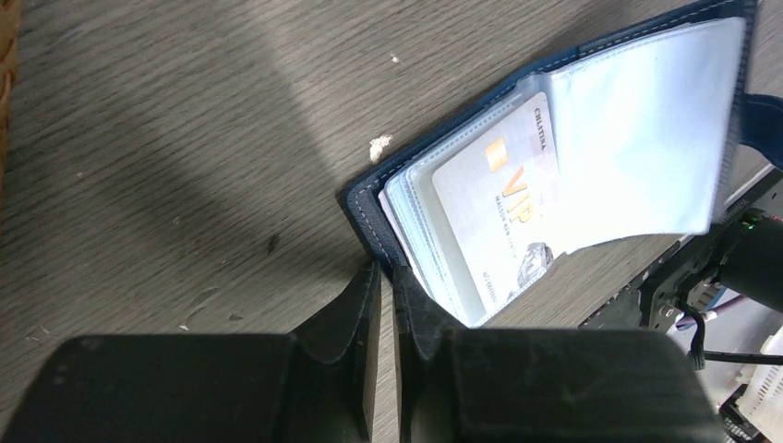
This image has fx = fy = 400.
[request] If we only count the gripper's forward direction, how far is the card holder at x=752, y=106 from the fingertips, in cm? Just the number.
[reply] 5.9
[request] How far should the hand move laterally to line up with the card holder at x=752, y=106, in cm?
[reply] 15.2 right
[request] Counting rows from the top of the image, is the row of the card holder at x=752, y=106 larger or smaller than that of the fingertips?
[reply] smaller
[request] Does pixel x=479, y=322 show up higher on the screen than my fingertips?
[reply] no
